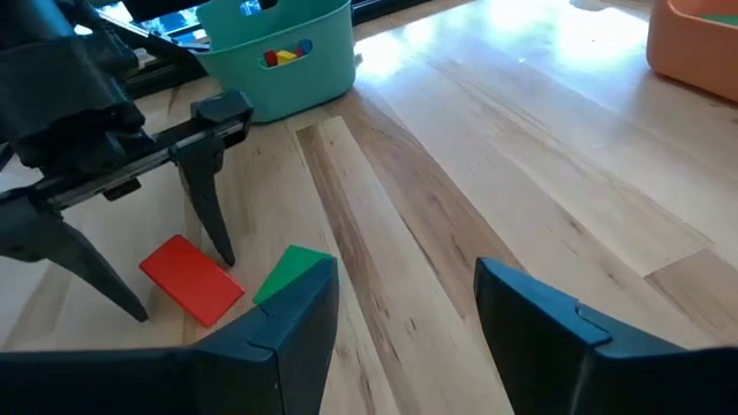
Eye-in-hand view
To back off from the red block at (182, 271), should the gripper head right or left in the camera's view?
Right

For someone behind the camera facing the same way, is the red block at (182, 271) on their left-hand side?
Yes

